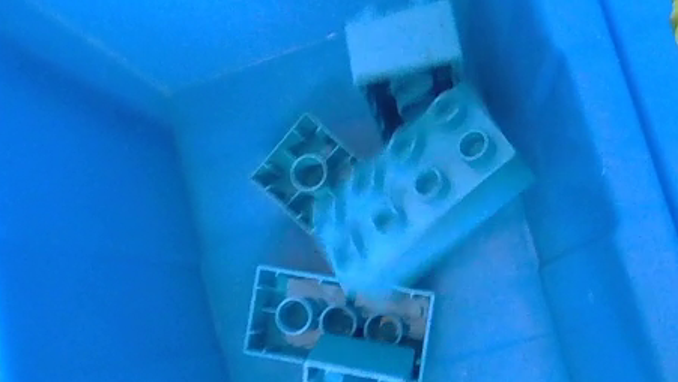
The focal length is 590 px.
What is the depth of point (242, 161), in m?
0.238
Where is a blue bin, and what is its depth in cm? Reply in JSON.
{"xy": [99, 57], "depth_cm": 19.9}
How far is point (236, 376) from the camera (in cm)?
23.1
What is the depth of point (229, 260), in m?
0.236
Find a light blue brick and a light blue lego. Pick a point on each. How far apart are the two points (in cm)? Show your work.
Light blue brick: at (411, 200), depth ≈ 17.4 cm
Light blue lego: at (354, 379), depth ≈ 18.5 cm
Offset across the image ≈ 5.8 cm
Depth offset = 18.5 - 17.4 = 1.1 cm
Total distance = √(offset across the image² + depth offset²) = √(5.8² + 1.1²) = 5.9 cm
